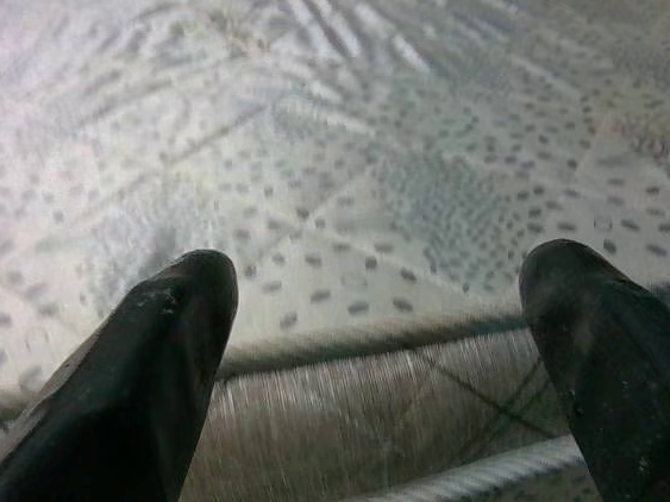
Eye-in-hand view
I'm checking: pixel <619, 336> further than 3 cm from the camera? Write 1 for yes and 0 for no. 1
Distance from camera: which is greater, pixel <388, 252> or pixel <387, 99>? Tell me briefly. Pixel <387, 99> is more distant.
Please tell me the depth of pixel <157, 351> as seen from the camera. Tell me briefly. Roughly 6.5 cm from the viewpoint.
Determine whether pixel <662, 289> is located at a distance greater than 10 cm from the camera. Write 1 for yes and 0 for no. 1
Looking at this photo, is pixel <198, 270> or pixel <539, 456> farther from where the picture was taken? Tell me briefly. Pixel <539, 456>.
